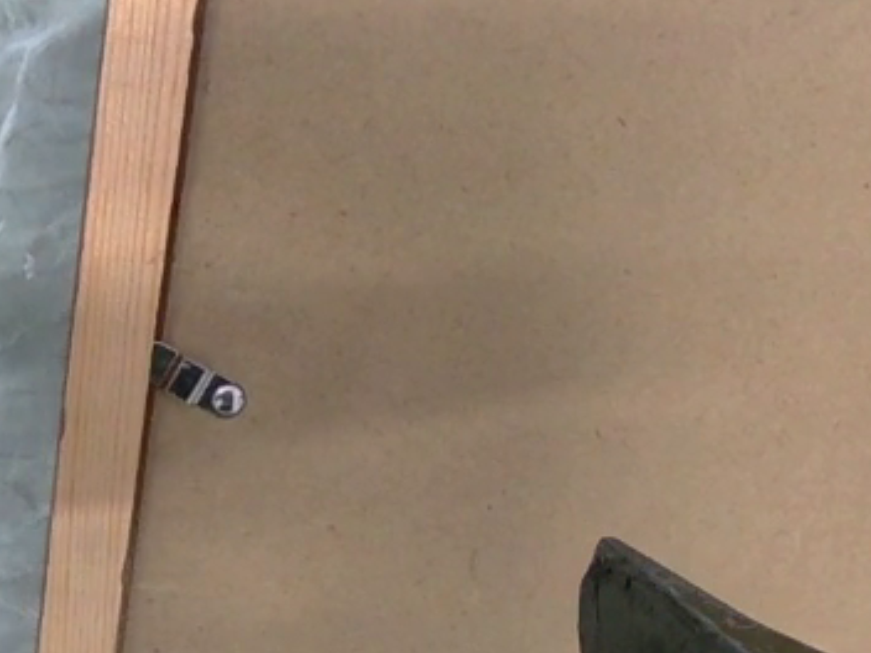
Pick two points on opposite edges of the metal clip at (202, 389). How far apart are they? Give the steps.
Physical size ≈ 2.1 cm
Edge pixels: (151, 360), (241, 412)
Apparent size = √((241 - 151)² + (412 - 360)²) = 104 px
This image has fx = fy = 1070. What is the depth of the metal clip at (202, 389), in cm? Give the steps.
Depth = focal length · physical size / apparent size = 1070 · 2.1 / 104 = 21.6 cm
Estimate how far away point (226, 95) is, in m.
0.198
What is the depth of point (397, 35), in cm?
20.2
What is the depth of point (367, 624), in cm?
23.9
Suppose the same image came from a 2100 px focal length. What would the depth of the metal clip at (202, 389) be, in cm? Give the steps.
Depth = focal length · physical size / apparent size = 2100 · 2.1 / 104 = 42.4 cm
